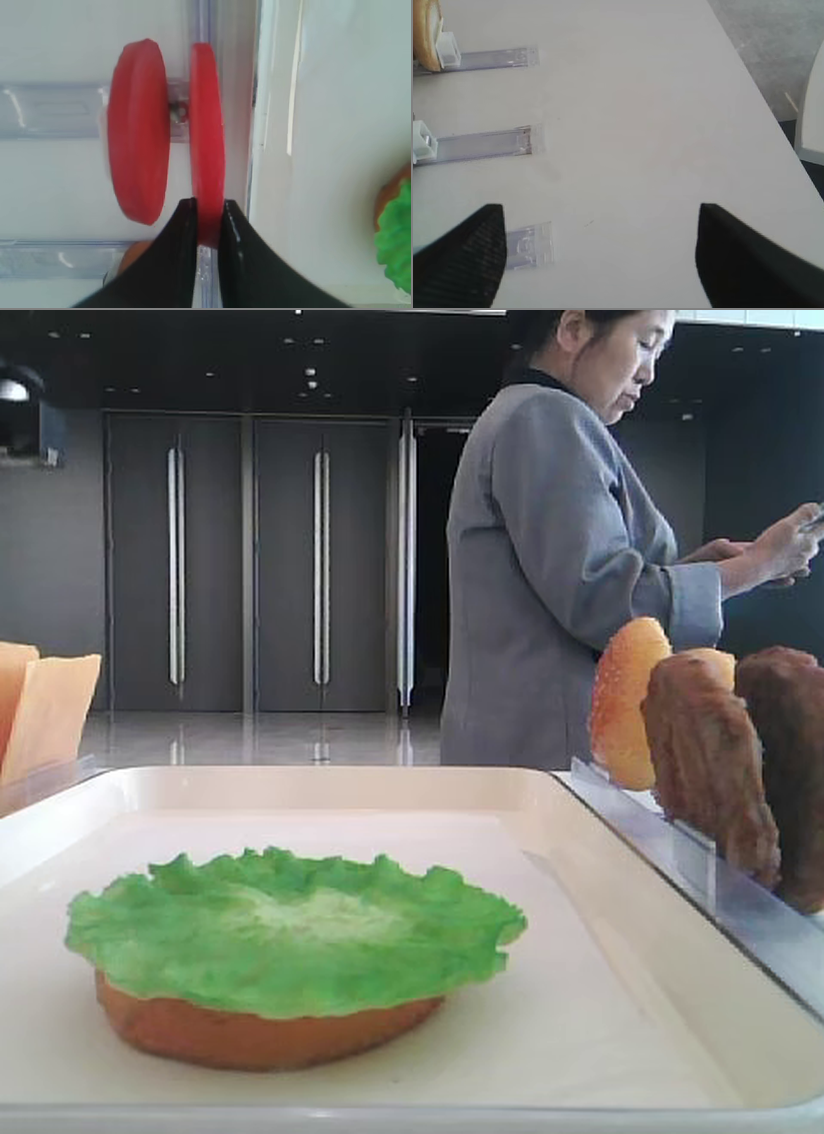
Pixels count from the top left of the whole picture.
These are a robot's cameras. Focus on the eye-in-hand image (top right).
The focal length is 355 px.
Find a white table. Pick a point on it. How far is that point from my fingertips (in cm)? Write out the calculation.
Where the fingertips would meet: at (600, 227), depth ~ 12.2 cm
White table: at (644, 100), depth ~ 38.3 cm
Forward = object depth - fingertip depth = 38.3 - 12.2 = 26.1 cm
Right of the fingertips ~ 4.7 cm
Down from the fingertips ~ -8.3 cm
Distance = sqrt(forward**2 + right**2 + down**2) = sqrt(26.1**2 + 4.7**2 + (-8.3)**2) = 27.8 cm
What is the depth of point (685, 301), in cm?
26.6
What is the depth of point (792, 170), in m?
0.34
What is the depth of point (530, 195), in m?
0.31
